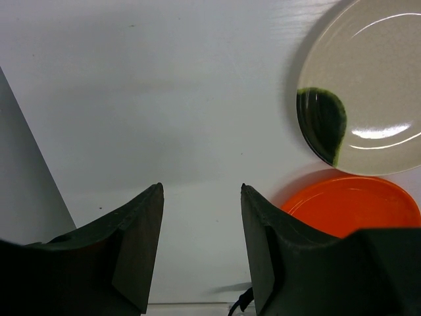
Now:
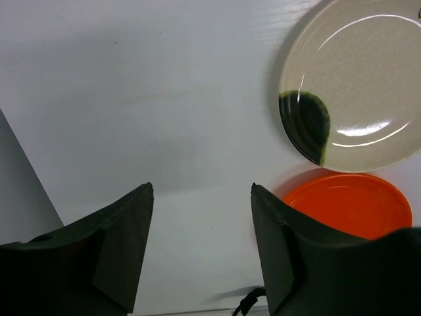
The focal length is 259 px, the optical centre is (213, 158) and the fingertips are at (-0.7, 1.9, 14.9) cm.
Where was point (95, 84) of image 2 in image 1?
[106, 69]
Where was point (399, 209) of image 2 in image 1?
[409, 215]
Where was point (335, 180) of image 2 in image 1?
[345, 182]
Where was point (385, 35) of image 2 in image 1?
[413, 35]
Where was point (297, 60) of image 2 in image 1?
[319, 56]
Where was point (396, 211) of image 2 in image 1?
[405, 217]
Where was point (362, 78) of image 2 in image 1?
[384, 78]
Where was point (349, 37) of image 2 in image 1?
[375, 35]
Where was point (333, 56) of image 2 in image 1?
[356, 54]
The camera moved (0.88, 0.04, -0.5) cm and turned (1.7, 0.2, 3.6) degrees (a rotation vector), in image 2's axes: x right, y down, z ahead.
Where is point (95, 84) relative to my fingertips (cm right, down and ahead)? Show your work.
Same point in image 1: (106, 69)
Lens distortion: small
With the camera's turn undone = (106, 69) rotated by (-1.7, -0.2, -3.6) degrees = (101, 84)
Shift in x = 101 - 95 = 6 px, too small to triangulate
Depth by eye ≈ 22.4 cm
Right of the camera = (x - centre x) · depth / focal length = (95 - 213) · 22.4 / 259 = -10.2 cm
Down from the camera = (y - centre y) · depth / focal length = (84 - 158) · 22.4 / 259 = -6.4 cm
Offset = (right, down, depth) - fingertips = (-10.2, -6.4, 22.4) - (-0.7, 1.9, 14.9) = (-9.5, -8.3, 7.5) cm
Between the fingers? no
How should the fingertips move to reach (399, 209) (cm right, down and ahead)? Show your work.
Same point in image 1: (409, 215)
Lens distortion: small
With the camera's turn undone = (409, 215) rotated by (-1.7, -0.2, -3.6) degrees = (412, 210)
Shift in x = 412 - 399 = 13 px
Pixels from centre = 412 - 213 = 199 px
Depth = (focal length · move right - pixels from centre · move ahead) / shift = (259 · 0.88 - 199 · (-0.5)) / 13 = (227.92 - (-99.5)) / 13 = 327.42 / 13 = 25.2 cm
Right of the camera ≈ 18.4 cm
Down from the camera ≈ 5.1 cm
Offset = (right, down, depth) - fingertips = (18.4, 5.1, 25.2) - (-0.7, 1.9, 14.9) = (19.1, 3.2, 10.3) cm
Between the fingers? no
